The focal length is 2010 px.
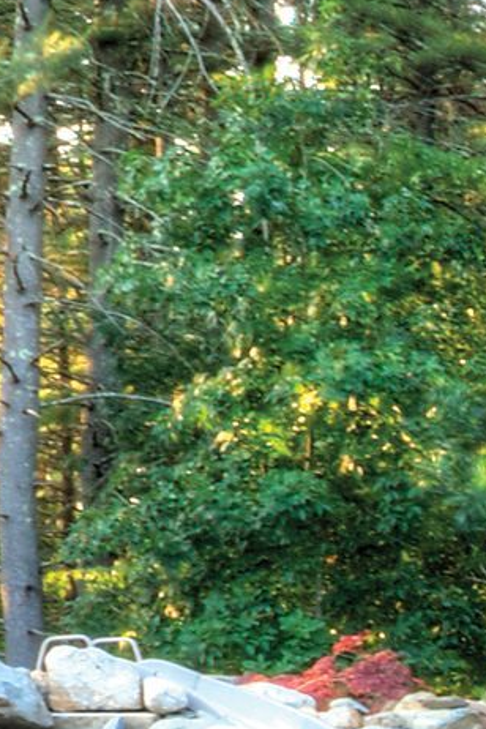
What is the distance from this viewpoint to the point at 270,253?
1459cm

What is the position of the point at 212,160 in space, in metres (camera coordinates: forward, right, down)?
(14.62, -0.23, -1.46)

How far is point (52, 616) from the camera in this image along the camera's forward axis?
789 inches

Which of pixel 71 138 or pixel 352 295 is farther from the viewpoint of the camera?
pixel 71 138

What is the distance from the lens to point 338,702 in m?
11.6

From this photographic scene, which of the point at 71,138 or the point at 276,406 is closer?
the point at 276,406

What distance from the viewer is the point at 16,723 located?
1054 centimetres

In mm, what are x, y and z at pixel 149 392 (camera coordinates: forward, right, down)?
(16214, -757, 223)

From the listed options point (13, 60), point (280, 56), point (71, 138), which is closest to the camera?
point (13, 60)

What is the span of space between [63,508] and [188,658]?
8685mm

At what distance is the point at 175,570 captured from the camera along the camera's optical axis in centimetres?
1410

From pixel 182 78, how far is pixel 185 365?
2350mm

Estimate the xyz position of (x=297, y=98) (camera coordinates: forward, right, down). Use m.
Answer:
(14.99, 0.39, -1.94)

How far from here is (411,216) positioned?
595 inches

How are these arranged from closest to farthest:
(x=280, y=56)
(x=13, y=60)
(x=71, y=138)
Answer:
(x=13, y=60)
(x=280, y=56)
(x=71, y=138)

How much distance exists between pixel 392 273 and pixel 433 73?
5.46 metres

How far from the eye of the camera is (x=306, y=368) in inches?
551

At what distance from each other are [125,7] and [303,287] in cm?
384

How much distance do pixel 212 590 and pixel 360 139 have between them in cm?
372

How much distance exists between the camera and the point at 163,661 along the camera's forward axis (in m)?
11.9

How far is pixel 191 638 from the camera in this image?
13684 mm

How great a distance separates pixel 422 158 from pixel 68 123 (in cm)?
366
